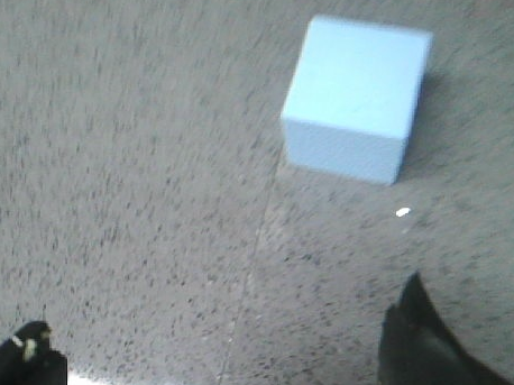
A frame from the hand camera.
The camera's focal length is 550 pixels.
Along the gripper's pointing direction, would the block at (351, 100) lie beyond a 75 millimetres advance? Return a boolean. True
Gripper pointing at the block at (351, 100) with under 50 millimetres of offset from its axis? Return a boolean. False
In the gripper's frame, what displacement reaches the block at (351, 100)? Right by 67 millimetres; up by 24 millimetres; forward by 177 millimetres
